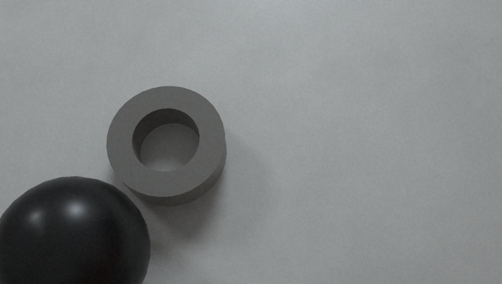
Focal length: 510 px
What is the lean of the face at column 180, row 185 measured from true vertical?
90 deg
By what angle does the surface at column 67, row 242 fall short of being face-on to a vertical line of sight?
11 deg
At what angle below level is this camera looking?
70 deg
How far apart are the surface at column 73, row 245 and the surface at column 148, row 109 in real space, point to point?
8.5 centimeters
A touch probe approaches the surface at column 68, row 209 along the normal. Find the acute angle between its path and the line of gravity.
23 deg
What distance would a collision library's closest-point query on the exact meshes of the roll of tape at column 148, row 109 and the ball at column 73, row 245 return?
0.7 centimeters
